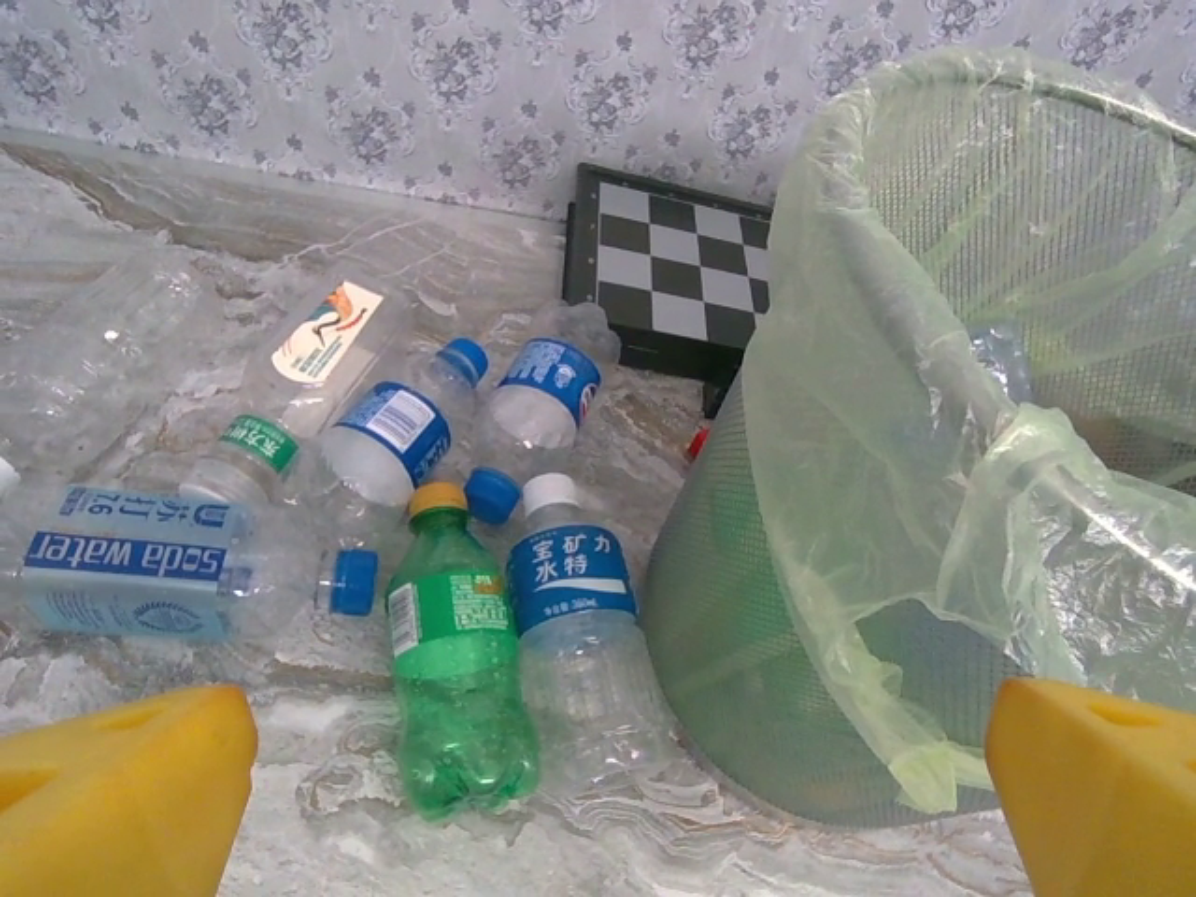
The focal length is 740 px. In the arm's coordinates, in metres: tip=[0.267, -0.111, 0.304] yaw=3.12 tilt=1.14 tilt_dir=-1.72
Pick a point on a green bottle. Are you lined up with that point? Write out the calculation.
Green bottle: at (455, 664)
Spot straight below the gripper: below the image
Offset right in the image ≈ -0.010 m
Offset up in the image ≈ 0.099 m
Image right, in the arm's axes = (cos(yaw), sin(yaw)) = (cos(3.12), sin(3.12)) = (-1.000, 0.022)
Image up, in the arm's axes = (-sin(yaw), cos(yaw)) = (-0.022, -1.000)
Move = offset right * image right + offset up * image up = -0.010 * (-1.000, 0.022) + 0.099 * (-0.022, -1.000) = (0.008, -0.099) m
New position = tip + move = (0.267, -0.111) + (0.008, -0.099) = (0.275, -0.210) m
Length of the move = sqrt(0.008^2 + (-0.099)^2) = 0.099 m
Lined up (within 0.02 m)? 0.099 >= 0.02, so no
